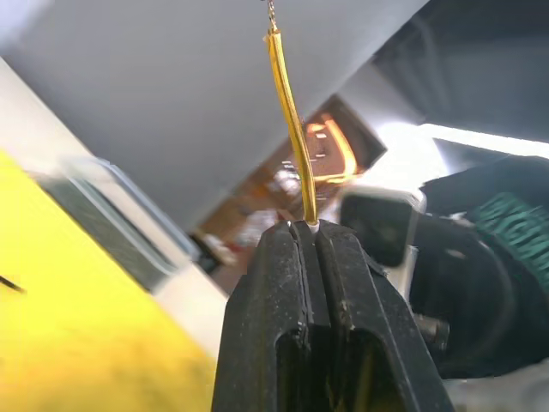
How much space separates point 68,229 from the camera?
37.7 cm

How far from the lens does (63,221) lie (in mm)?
381

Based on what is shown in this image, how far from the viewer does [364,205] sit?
0.186 m

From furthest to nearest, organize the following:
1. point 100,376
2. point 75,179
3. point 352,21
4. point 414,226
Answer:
point 352,21, point 75,179, point 100,376, point 414,226

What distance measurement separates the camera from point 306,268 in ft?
0.225

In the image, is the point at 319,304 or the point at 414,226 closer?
the point at 319,304

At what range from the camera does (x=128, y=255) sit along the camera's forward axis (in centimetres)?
41.2

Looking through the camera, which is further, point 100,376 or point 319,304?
point 100,376

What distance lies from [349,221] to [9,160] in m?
0.414

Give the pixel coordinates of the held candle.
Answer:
(289, 119)

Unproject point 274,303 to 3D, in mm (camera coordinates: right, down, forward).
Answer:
(-1, 18, 59)

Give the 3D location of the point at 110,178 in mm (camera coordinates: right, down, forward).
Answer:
(-262, -38, 526)

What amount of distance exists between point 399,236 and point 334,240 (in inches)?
4.67

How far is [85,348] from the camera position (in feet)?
0.889

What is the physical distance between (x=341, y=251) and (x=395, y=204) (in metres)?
0.117

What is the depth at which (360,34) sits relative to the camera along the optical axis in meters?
0.861

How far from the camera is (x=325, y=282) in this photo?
0.067 m

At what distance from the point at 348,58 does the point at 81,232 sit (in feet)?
2.460
